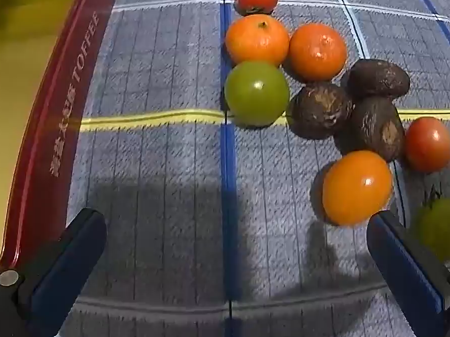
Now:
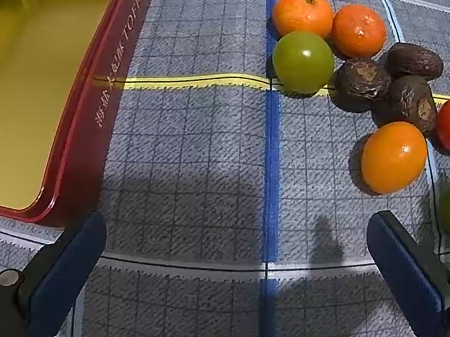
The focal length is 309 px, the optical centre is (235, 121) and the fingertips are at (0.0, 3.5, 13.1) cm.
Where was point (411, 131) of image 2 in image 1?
[374, 159]
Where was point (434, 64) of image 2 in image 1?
[399, 81]
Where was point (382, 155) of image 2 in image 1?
[343, 187]
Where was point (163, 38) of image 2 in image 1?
[116, 74]
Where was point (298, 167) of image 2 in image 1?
[257, 204]
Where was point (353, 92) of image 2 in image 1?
[310, 121]
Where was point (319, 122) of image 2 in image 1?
[278, 154]
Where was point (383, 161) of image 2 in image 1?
[345, 192]
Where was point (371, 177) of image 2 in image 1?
[333, 210]
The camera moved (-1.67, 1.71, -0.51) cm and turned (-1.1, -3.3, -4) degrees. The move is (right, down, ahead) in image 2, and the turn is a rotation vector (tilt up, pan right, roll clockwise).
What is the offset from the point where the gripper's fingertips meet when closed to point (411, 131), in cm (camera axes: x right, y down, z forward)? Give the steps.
In image 1: (374, 159)
Lens distortion: too large to triangulate
Depth ≈ 14.2 cm
Right of the camera ≈ 9.2 cm
Down from the camera ≈ 0.5 cm
From the fingertips = (right, down, depth) - fingertips = (9.2, 0.5, 14.2) - (0.0, 3.5, 13.1) = (9.2, -3.0, 1.1) cm
Between the fingers? no
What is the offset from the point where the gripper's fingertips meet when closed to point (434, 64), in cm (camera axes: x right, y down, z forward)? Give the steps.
In image 1: (399, 81)
Lens distortion: too large to triangulate
Depth ≈ 16.9 cm
Right of the camera ≈ 12.9 cm
Down from the camera ≈ -3.7 cm
From the fingertips = (right, down, depth) - fingertips = (12.9, -3.7, 16.9) - (0.0, 3.5, 13.1) = (12.9, -7.2, 3.8) cm
Between the fingers? no
